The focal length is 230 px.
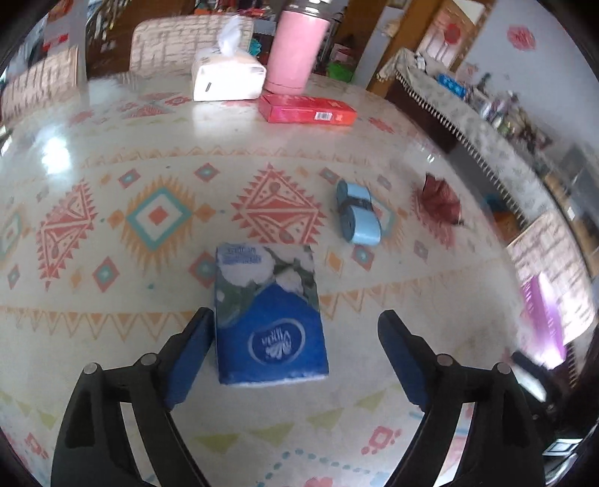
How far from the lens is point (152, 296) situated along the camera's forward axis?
11.7 centimetres

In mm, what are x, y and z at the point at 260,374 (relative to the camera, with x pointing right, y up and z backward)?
(-17, -56, -91)

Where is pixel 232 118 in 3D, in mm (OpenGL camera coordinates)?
(-79, 157, -236)

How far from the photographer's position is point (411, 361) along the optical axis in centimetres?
7.0

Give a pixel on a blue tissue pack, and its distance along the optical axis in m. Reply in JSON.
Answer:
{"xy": [268, 318], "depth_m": 0.104}

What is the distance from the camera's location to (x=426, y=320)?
0.16m

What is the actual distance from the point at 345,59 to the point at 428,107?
2.34 meters

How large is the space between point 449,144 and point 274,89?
165.9 cm

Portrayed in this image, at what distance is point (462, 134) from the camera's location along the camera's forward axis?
0.86m

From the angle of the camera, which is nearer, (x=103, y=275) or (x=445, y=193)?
(x=103, y=275)

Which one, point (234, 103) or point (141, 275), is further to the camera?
point (234, 103)

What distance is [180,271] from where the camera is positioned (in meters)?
0.13

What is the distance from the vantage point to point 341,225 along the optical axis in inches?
7.27

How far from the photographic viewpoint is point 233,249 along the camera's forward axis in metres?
0.12

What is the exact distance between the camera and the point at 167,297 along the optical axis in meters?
0.12

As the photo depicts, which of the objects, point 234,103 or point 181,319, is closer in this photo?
point 181,319

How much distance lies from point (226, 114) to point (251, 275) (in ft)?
0.75

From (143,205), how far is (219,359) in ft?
0.42
